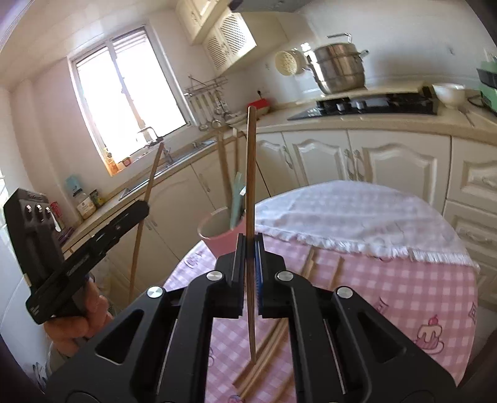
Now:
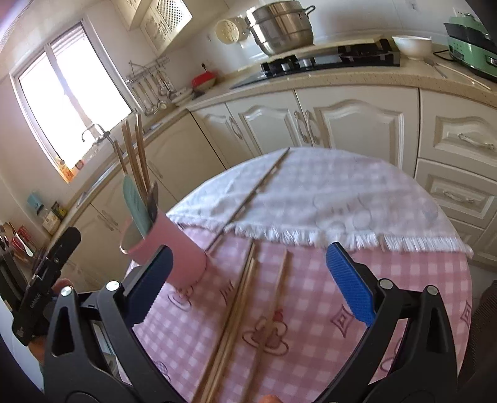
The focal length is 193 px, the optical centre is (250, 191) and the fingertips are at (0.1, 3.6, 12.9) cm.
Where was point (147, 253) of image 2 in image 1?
[229, 242]
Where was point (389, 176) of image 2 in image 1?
[419, 208]
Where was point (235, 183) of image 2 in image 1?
[296, 203]
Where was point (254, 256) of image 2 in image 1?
[313, 259]
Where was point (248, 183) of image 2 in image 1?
[308, 204]
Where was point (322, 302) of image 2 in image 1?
[365, 294]
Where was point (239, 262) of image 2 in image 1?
[300, 263]
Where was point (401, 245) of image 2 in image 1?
[424, 257]
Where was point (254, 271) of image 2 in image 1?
[313, 270]
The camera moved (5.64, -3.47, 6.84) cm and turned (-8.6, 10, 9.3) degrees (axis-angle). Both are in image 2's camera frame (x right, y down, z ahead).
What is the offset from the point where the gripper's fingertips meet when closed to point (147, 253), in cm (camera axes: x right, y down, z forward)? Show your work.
Same point in image 1: (229, 242)
Lens distortion: too large to triangulate
Depth by eye: about 19.6 cm
Right of the camera: about -12.3 cm
Down from the camera: about 7.4 cm
Offset = (right, down, depth) - fingertips = (-12.3, 7.4, 19.6) - (0.1, 3.6, 12.9) = (-12.4, 3.8, 6.7) cm
Would the fingertips close on that exact spot? no
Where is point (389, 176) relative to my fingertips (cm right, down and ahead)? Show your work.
Same point in image 1: (419, 208)
Lens distortion: too large to triangulate
Depth by eye: about 22.8 cm
Right of the camera: about 20.4 cm
Down from the camera: about -2.1 cm
Offset = (right, down, depth) - fingertips = (20.4, -2.1, 22.8) - (0.1, 3.6, 12.9) = (20.3, -5.7, 9.9) cm
Would the fingertips close on that exact spot? no
